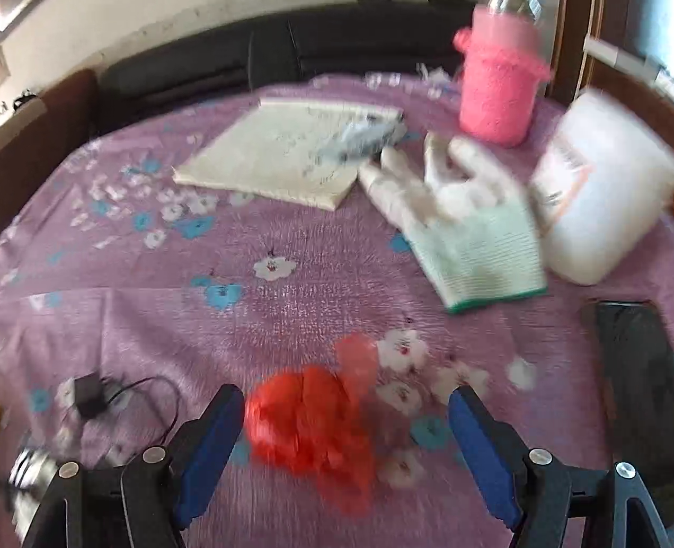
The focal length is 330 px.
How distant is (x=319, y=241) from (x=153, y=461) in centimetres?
17.3

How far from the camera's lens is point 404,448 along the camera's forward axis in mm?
129

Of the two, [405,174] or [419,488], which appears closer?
[419,488]

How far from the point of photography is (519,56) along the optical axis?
0.22 metres

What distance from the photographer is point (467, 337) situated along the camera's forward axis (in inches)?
6.19

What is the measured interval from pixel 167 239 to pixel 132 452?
164 mm

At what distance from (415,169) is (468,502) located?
0.23 m

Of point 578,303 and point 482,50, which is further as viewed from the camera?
point 482,50

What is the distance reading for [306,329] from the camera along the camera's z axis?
174 mm

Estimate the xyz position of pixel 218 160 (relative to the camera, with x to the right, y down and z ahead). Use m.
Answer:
(-0.121, -0.118, 0.305)

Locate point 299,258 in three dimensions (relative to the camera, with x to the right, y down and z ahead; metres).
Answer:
(-0.024, -0.010, 0.209)

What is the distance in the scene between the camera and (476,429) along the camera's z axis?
82mm

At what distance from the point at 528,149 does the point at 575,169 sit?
0.16 metres

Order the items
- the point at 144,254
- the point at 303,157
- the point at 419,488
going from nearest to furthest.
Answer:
the point at 419,488 < the point at 144,254 < the point at 303,157

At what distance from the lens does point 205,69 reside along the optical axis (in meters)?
1.06

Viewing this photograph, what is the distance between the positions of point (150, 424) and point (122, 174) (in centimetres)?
34.0

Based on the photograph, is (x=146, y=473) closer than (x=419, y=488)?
Yes

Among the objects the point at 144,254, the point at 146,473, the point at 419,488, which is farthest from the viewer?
the point at 144,254

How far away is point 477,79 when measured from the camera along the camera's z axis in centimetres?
26.2

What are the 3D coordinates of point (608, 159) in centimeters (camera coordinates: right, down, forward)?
(14.4, -6.6, 12.2)

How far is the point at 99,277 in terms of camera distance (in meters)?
0.22

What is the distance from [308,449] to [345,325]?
0.07 meters

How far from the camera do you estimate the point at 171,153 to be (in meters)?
0.34
